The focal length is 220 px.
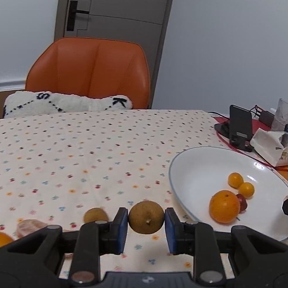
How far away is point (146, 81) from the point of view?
728mm

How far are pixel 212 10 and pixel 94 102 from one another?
1.023 meters

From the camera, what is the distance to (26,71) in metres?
1.407

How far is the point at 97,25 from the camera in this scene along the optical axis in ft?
4.745

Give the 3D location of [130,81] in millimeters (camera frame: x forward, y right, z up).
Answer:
(747, -47, 219)

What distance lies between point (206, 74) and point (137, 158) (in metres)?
1.124

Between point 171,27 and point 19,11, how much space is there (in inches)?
46.30

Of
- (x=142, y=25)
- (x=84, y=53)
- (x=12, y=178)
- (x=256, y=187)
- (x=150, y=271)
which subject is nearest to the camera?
(x=150, y=271)

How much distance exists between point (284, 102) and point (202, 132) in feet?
0.872

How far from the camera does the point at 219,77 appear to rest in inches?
47.34

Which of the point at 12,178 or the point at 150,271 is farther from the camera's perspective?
the point at 12,178

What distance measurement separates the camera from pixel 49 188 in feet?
0.897

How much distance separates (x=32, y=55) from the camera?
1.368m

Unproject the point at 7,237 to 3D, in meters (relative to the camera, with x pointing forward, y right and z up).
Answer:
(0.165, -0.131, -0.085)

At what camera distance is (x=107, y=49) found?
779mm

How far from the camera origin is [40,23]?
1.275 metres

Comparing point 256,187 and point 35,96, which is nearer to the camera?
point 256,187
